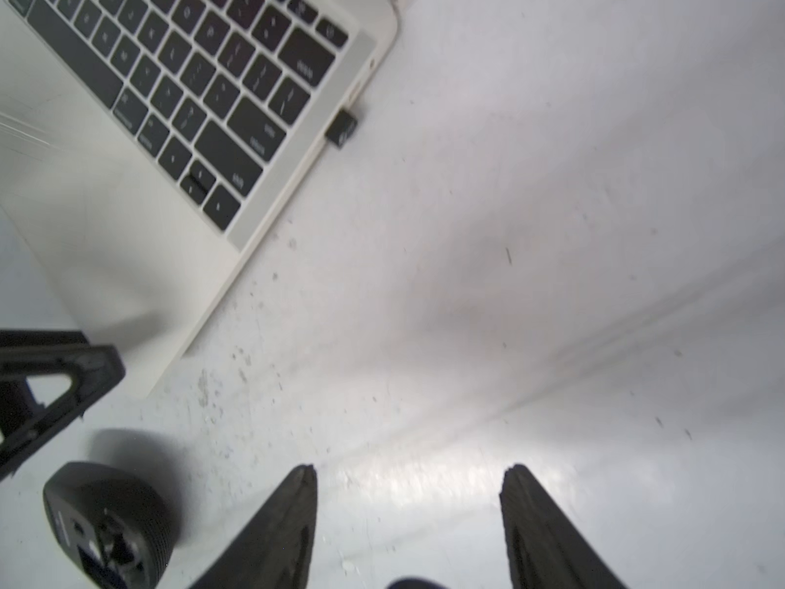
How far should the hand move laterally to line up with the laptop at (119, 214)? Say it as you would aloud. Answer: seventeen centimetres left
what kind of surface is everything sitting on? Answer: a scuffed, pale whitish surface
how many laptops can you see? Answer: there's just one laptop.
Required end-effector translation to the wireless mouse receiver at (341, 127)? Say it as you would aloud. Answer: three centimetres left, eight centimetres up and ten centimetres forward
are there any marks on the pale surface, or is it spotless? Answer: it has small dark specks and scuffs scattered over it.
